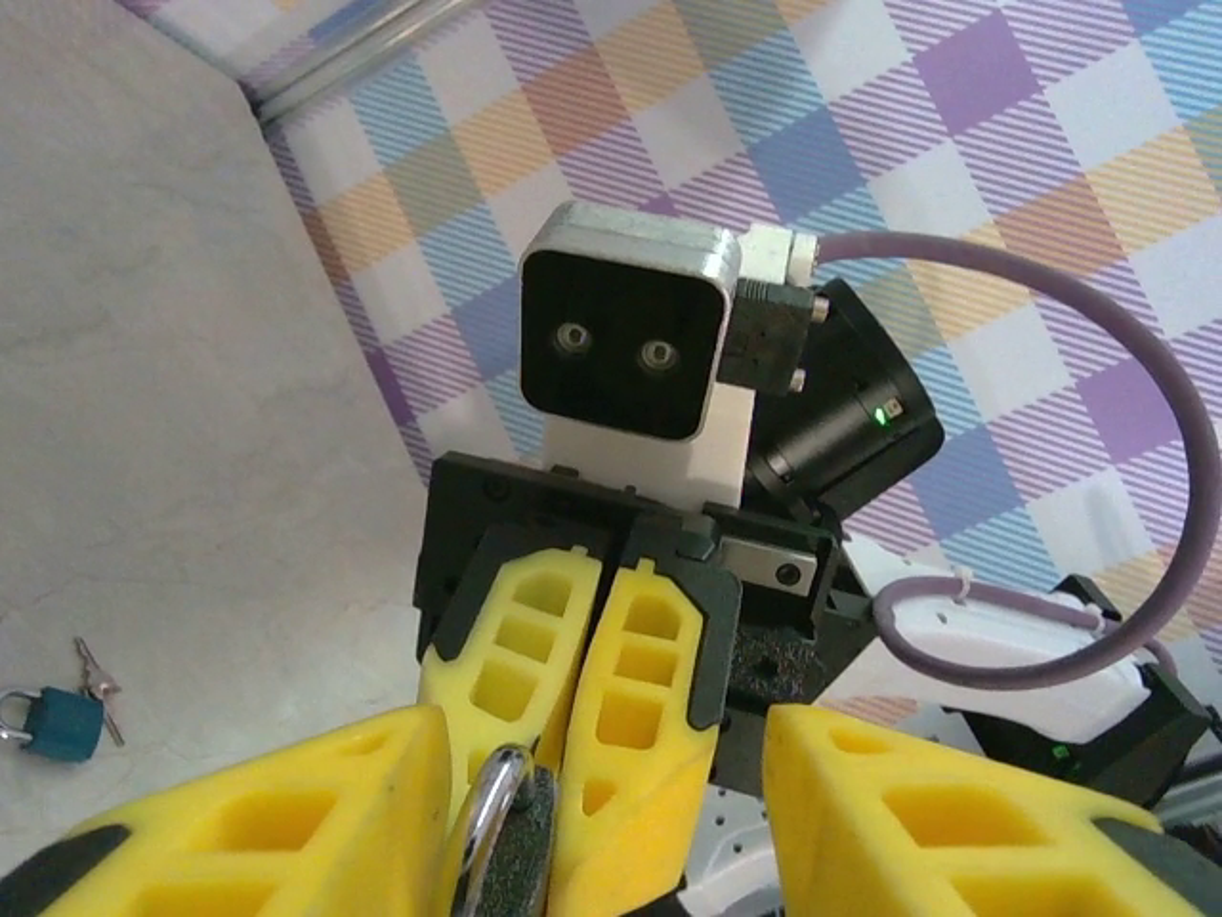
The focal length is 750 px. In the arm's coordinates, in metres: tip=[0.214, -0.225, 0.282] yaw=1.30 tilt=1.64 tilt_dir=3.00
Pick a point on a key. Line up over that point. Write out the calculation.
Key: pixel (100, 686)
Going straight down, the gripper lands at: (506, 790)
Gap right in the picture ≈ 0.008 m, after correcting for the viewing angle (in raw pixels, the point is left of the landing spot)
Gap up in the picture ≈ 0.197 m
Picture right, in the arm's axes = (cos(yaw), sin(yaw)) = (cos(1.30), sin(1.30)) = (0.267, 0.964)
Picture up, in the arm's axes = (-sin(yaw), cos(yaw)) = (-0.964, 0.267)
Move = gap right × picture right + gap up × picture up = 0.008 × (0.267, 0.964) + 0.197 × (-0.964, 0.267) = (-0.188, 0.060) m
New position = tip + move = (0.214, -0.225) + (-0.188, 0.060) = (0.026, -0.165) m
Length of the move = √((-0.188)² + 0.060²) = 0.197 m
Lined up before the move (within 0.02 m)? 0.197 ≥ 0.02, so no
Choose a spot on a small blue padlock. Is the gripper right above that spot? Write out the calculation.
Small blue padlock: pixel (62, 730)
Going straight down, the gripper lands at: (506, 790)
Gap right in the picture ≈ 0.009 m, after correcting for the viewing angle (in raw pixels, the point is left of the landing spot)
Gap up in the picture ≈ 0.169 m
Picture right, in the arm's axes = (cos(yaw), sin(yaw)) = (cos(1.30), sin(1.30)) = (0.267, 0.964)
Picture up, in the arm's axes = (-sin(yaw), cos(yaw)) = (-0.964, 0.267)
Move = gap right × picture right + gap up × picture up = 0.009 × (0.267, 0.964) + 0.169 × (-0.964, 0.267) = (-0.161, 0.054) m
New position = tip + move = (0.214, -0.225) + (-0.161, 0.054) = (0.053, -0.171) m
Length of the move = √((-0.161)² + 0.054²) = 0.170 m
Lined up (within 0.02 m)? 0.170 ≥ 0.02, so no
